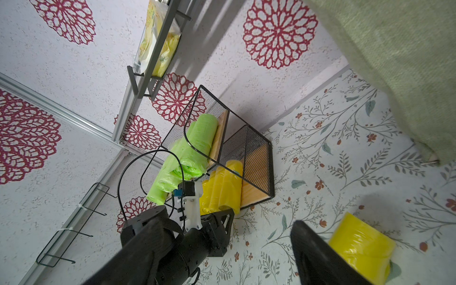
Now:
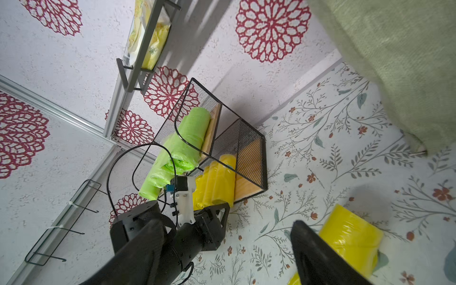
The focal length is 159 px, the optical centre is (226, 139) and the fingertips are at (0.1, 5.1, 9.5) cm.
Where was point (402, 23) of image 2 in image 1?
[412, 37]
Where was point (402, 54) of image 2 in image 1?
[413, 66]
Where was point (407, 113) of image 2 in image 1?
[418, 123]
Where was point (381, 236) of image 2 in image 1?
[393, 246]
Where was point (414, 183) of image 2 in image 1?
[426, 193]
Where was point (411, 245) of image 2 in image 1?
[424, 256]
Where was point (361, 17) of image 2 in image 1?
[371, 31]
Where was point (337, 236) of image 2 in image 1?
[348, 245]
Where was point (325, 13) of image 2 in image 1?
[334, 26]
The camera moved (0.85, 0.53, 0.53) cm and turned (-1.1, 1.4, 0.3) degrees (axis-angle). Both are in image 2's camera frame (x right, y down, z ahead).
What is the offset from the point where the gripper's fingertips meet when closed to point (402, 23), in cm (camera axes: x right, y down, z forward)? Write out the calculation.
Same point in image 1: (412, 37)
Lens distortion: small, but non-square pixels can throw off triangulation
Depth ≈ 12.9 cm
Right of the camera ≈ 14.3 cm
Down from the camera ≈ -8.8 cm
From the fingertips = (right, down, depth) - fingertips = (14.3, -8.8, 12.9) - (0.1, 5.1, 9.5) = (14.2, -13.9, 3.4) cm
Between the fingers? no
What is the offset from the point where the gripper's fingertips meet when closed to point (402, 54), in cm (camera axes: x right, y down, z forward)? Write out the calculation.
Same point in image 1: (413, 66)
Lens distortion: small
Corrected for the turn = (413, 66) rotated by (1.1, -1.4, -0.3) degrees = (405, 63)
Parallax in y = 63 - 54 = 9 px, too small to triangulate
Depth ≈ 14.8 cm
Right of the camera ≈ 16.5 cm
Down from the camera ≈ -7.4 cm
From the fingertips = (right, down, depth) - fingertips = (16.5, -7.4, 14.8) - (0.1, 5.1, 9.5) = (16.4, -12.5, 5.3) cm
Between the fingers? no
